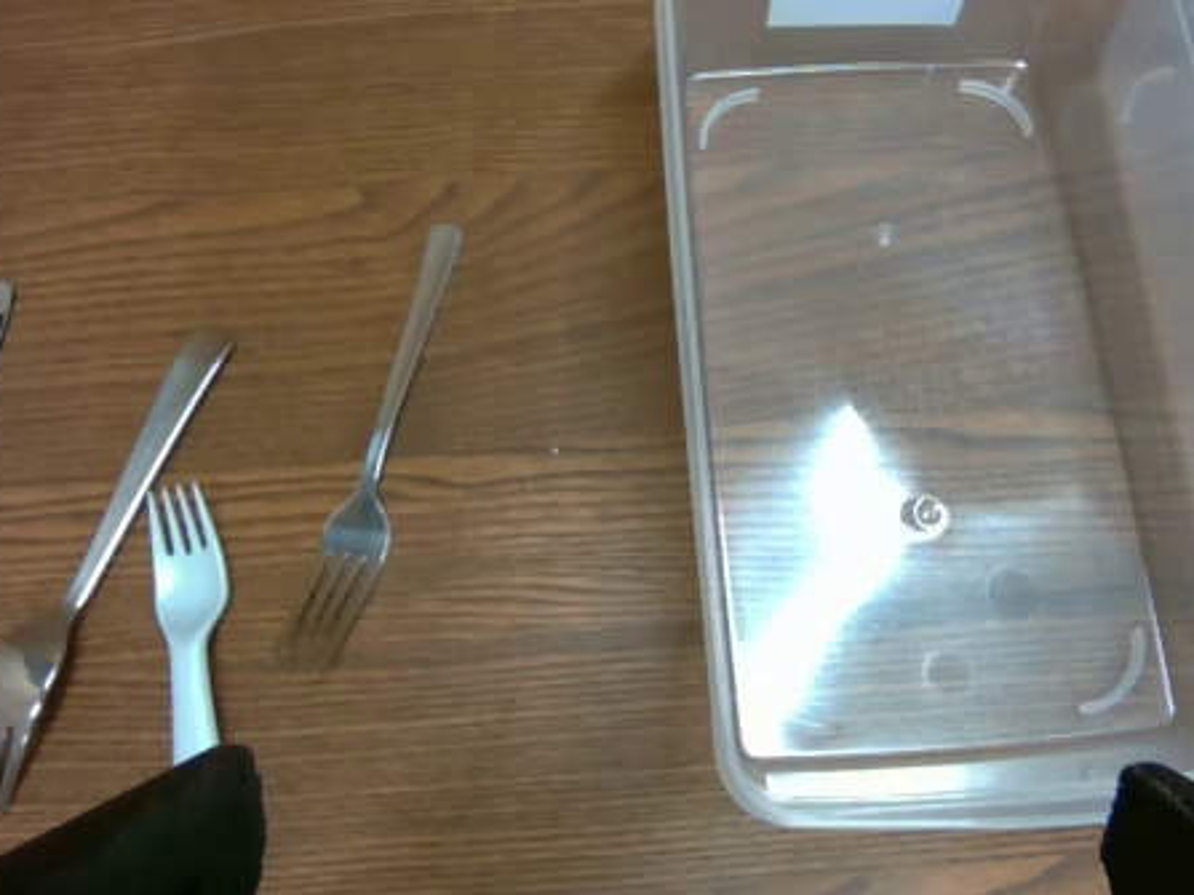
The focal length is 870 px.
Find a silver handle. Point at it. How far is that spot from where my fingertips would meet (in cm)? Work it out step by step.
Where the fingertips would meet: at (679, 790), depth ~ 9.5 cm
Silver handle: at (201, 356), depth ~ 33.6 cm
Ahead = object depth - fingertip depth = 33.6 - 9.5 = 24.1 cm
Right of the fingertips ~ -18.8 cm
Down from the fingertips ~ -8.3 cm
Straight-line distance = sqrt(ahead**2 + right**2 + down**2) = sqrt(24.1**2 + (-18.8)**2 + (-8.3)**2) = 31.7 cm
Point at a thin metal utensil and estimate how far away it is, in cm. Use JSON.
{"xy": [356, 530], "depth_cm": 31.9}
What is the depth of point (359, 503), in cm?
32.2
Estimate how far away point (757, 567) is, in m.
0.319
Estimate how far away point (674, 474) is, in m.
0.329
